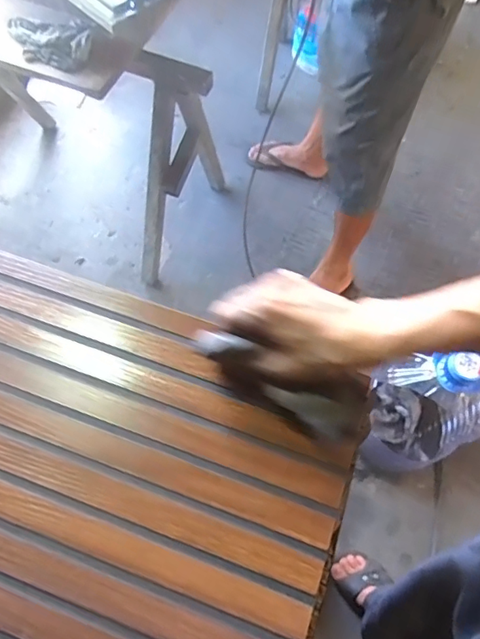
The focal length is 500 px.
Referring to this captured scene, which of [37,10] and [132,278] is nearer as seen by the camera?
[37,10]

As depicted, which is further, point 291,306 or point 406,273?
point 406,273

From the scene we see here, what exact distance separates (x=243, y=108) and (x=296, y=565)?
5.347 feet

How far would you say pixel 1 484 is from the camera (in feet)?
1.274

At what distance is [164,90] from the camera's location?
3.564 ft

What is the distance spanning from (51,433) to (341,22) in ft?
2.698

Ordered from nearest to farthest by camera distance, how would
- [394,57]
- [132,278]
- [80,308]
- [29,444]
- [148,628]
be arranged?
[148,628] → [29,444] → [80,308] → [394,57] → [132,278]

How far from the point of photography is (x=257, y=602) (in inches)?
14.09

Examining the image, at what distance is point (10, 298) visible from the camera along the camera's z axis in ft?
1.522

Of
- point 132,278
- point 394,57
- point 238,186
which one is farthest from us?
point 238,186

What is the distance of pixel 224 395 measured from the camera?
0.429m

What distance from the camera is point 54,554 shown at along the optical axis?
0.367 m

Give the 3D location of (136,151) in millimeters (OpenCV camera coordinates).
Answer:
(-323, -524, 1549)

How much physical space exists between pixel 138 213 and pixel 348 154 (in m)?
0.699

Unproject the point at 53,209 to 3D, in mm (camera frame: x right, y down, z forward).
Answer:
(-559, -328, 1486)

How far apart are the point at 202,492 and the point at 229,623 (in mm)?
92

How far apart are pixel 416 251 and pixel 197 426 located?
1242 millimetres

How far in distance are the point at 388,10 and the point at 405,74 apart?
0.363 ft

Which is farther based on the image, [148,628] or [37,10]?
[37,10]

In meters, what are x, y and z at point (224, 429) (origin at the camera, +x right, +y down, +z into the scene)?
(-0.013, 0.092, 0.415)

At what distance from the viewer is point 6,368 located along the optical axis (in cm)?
43.2

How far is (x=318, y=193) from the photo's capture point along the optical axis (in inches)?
61.65

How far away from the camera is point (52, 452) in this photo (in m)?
0.402
